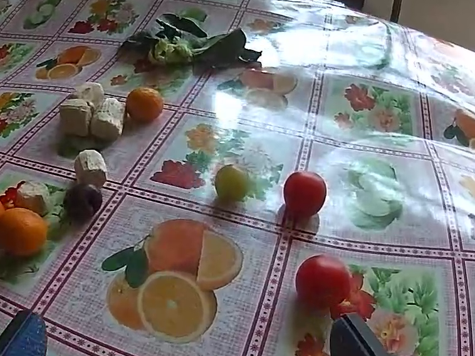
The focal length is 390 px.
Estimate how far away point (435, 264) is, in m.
0.21
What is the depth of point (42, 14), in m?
0.54
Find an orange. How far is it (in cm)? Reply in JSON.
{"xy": [20, 231], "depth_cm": 22.8}
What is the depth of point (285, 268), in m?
0.24
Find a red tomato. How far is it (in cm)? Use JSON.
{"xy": [320, 279], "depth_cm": 20.3}
